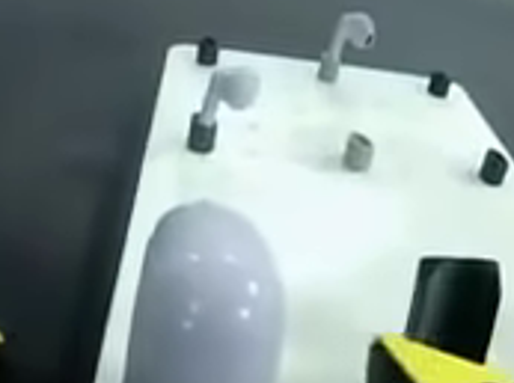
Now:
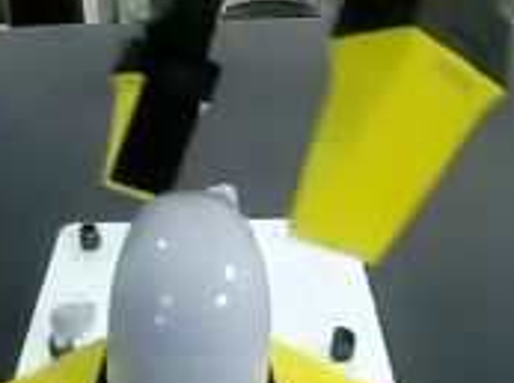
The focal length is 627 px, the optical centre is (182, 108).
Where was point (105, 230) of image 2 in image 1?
[212, 57]
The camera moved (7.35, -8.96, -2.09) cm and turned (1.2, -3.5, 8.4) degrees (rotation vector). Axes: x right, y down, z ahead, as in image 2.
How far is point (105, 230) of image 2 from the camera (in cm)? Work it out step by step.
Same point in image 1: (212, 57)
Lens distortion: small
With the camera's turn undone = (212, 57) rotated by (-1.2, 3.5, -8.4) degrees = (243, 63)
Parallax in y = 63 − 230 = -167 px
Pixels from centre = 63 − 108 = -45 px
Depth = (focal length × move down − pixels from centre × move ahead) ÷ parallax = (627 × (-8.96) − (-45) × (-2.09)) ÷ (-167) = (-5617.92 − 94.05) ÷ (-167) = -5711.97 ÷ (-167) = 34.2 cm
